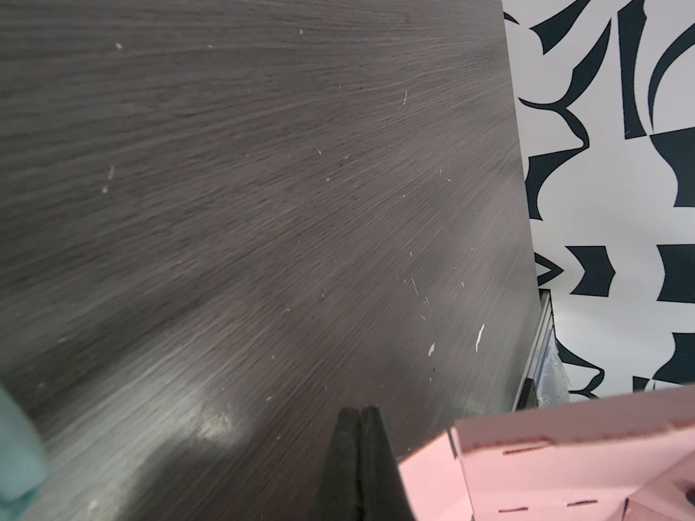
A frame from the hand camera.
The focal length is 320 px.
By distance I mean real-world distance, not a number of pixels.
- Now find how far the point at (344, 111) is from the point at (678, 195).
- 554 mm
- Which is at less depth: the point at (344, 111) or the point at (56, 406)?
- The point at (56, 406)
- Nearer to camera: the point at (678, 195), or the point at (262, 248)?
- The point at (262, 248)
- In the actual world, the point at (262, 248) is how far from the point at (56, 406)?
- 81 mm
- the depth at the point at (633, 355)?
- 585 mm
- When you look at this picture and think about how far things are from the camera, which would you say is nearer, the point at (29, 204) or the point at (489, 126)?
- The point at (29, 204)
